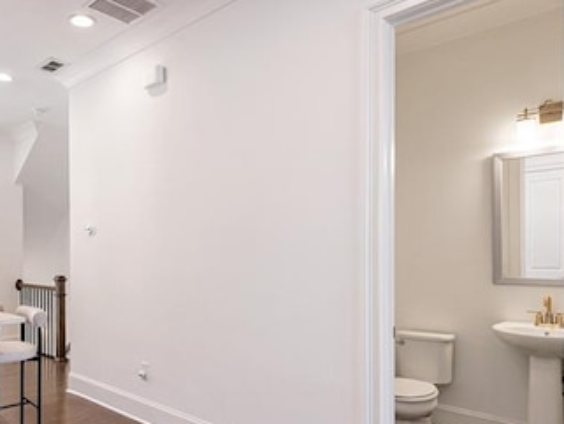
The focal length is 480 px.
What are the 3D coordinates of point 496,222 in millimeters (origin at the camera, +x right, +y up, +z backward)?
(1410, -99, -3691)

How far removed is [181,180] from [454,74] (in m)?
2.12

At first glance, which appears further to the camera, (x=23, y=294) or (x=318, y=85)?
(x=23, y=294)

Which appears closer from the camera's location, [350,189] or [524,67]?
[350,189]

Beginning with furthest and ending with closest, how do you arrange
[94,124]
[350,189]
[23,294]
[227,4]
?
[23,294] > [94,124] > [227,4] > [350,189]

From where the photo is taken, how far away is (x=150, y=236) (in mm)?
3569

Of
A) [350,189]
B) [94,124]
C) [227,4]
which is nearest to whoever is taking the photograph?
[350,189]

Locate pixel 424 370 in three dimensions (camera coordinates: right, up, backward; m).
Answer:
(1.00, -1.17, -3.72)

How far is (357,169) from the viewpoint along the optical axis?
8.38 feet

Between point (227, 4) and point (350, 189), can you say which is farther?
point (227, 4)

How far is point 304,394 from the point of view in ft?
8.73

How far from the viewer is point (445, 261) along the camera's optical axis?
153 inches

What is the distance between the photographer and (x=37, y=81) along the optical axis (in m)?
4.54

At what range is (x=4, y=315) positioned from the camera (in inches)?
106

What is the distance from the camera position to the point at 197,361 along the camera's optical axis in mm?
3184

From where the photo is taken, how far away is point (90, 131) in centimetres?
418

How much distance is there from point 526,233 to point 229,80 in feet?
7.27

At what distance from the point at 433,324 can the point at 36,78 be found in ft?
13.5

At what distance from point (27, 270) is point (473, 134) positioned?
6.59 m

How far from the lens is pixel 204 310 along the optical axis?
3.18 meters

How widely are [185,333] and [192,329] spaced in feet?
0.25

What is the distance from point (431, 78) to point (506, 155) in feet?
2.67

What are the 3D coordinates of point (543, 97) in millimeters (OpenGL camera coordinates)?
(1627, 708, -3636)
